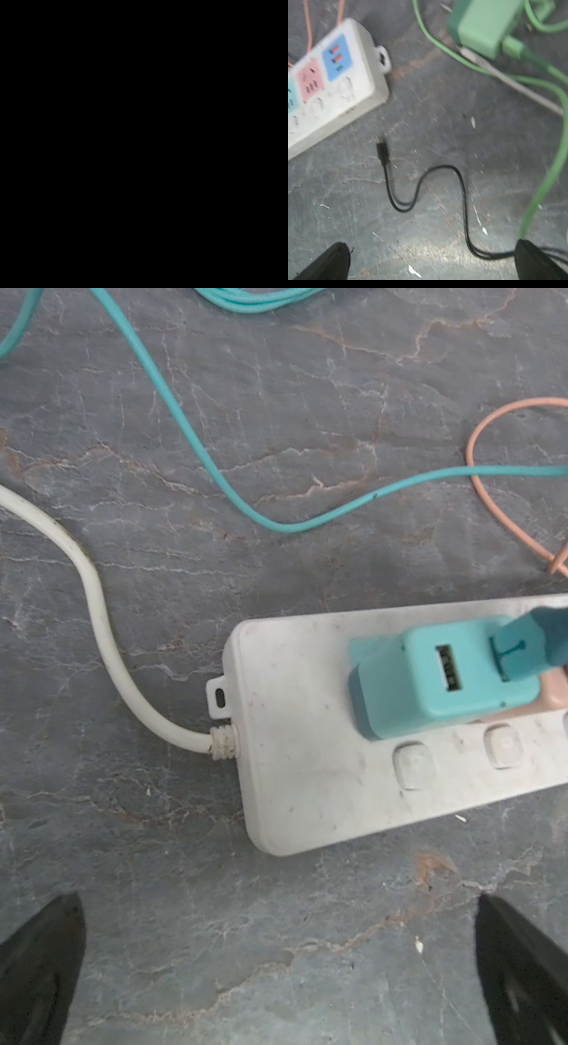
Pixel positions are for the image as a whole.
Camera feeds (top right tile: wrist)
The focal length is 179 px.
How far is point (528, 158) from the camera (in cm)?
14.5
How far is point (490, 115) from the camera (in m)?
0.156
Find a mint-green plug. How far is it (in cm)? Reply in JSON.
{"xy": [483, 26], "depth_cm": 13.3}
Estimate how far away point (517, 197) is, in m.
0.148
